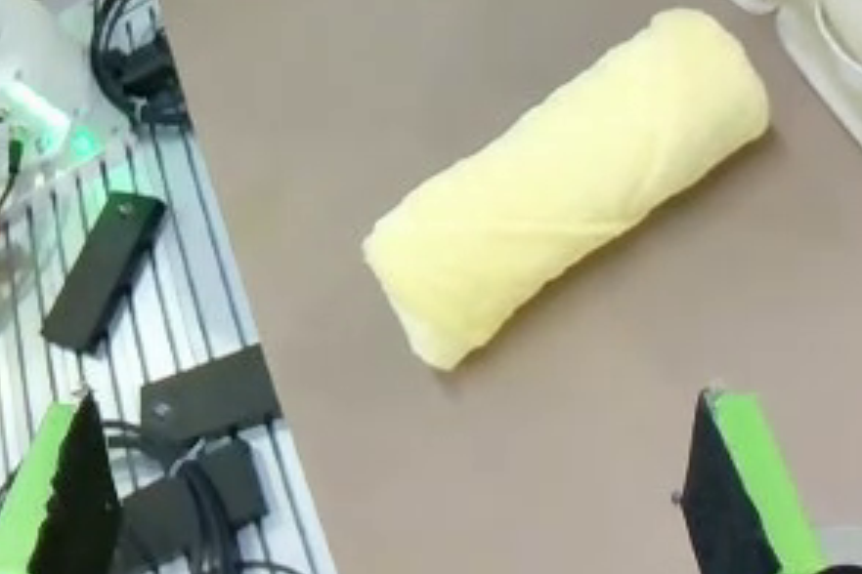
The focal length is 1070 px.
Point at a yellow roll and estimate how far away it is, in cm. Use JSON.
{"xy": [620, 139], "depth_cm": 51.5}
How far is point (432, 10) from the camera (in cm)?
71.8
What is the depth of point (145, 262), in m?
0.909
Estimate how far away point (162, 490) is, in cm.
73.9
